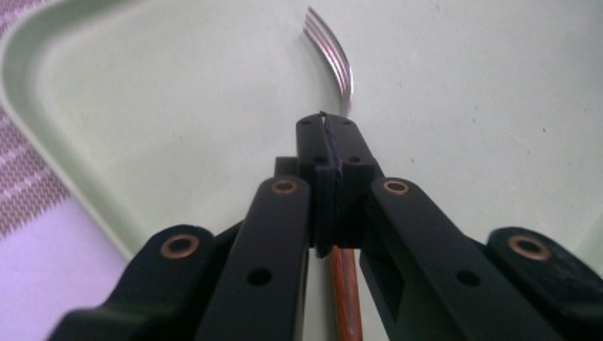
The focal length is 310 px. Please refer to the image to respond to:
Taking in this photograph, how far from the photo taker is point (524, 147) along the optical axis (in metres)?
0.188

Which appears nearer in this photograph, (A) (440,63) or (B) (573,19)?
(A) (440,63)

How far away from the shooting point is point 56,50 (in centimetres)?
12.6

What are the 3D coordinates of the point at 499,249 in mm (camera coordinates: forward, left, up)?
(63, -41, -16)

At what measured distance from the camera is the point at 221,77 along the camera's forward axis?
0.144 m

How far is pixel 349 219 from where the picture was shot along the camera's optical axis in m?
0.088

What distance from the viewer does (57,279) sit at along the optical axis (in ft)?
0.387

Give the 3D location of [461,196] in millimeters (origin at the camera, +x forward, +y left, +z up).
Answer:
(170, -88, -14)

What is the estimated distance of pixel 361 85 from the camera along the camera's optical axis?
0.163m

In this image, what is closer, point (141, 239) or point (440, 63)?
point (141, 239)

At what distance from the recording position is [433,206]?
7.5 cm

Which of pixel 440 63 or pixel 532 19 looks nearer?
pixel 440 63

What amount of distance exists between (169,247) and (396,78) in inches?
5.84

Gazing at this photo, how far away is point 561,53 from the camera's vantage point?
0.209m

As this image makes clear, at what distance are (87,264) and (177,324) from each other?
97 millimetres

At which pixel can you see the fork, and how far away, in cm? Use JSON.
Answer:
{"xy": [334, 57], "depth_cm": 16.1}

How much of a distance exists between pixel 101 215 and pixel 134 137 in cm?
3.4

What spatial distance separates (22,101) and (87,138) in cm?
2.5
